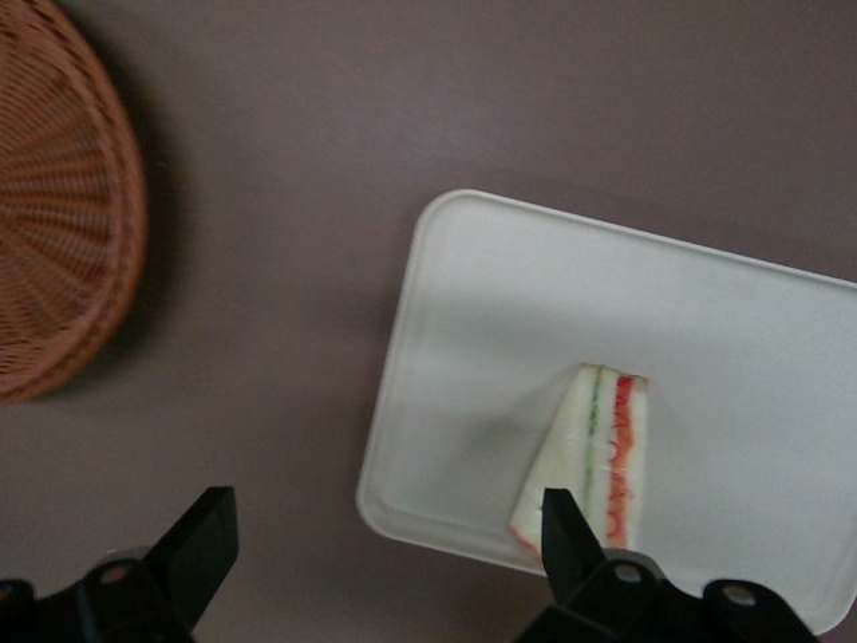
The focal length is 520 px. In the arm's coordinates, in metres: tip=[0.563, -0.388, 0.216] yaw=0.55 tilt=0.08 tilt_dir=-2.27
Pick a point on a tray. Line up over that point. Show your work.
Tray: at (522, 294)
Where the gripper would land: (436, 345)
Gap right in the picture ≈ 0.061 m
Gap up in the picture ≈ 0.036 m
Picture right, in the arm's axes = (cos(yaw), sin(yaw)) = (cos(0.55), sin(0.55)) = (0.853, 0.523)
Picture up, in the arm's axes = (-sin(yaw), cos(yaw)) = (-0.523, 0.853)
Move = gap right * picture right + gap up * picture up = 0.061 * (0.853, 0.523) + 0.036 * (-0.523, 0.853) = (0.033, 0.063) m
Goal = tip + move = (0.563, -0.388) + (0.033, 0.063) = (0.596, -0.325) m
Length of the move = sqrt(0.033^2 + 0.063^2) = 0.071 m
Lined up already (within 0.02 m)? 0.071 >= 0.02, so no
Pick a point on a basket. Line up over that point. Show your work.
Basket: at (72, 186)
Where the gripper would land: (436, 345)
Gap right in the picture ≈ -0.245 m
Gap up in the picture ≈ 0.113 m
Picture right, in the arm's axes = (cos(yaw), sin(yaw)) = (cos(0.55), sin(0.55)) = (0.853, 0.523)
Picture up, in the arm's axes = (-sin(yaw), cos(yaw)) = (-0.523, 0.853)
Move = gap right * picture right + gap up * picture up = -0.245 * (0.853, 0.523) + 0.113 * (-0.523, 0.853) = (-0.268, -0.032) m
Goal = tip + move = (0.563, -0.388) + (-0.268, -0.032) = (0.295, -0.420) m
Length of the move = sqrt((-0.268)^2 + (-0.032)^2) = 0.270 m
Lined up already (within 0.02 m)? 0.270 >= 0.02, so no
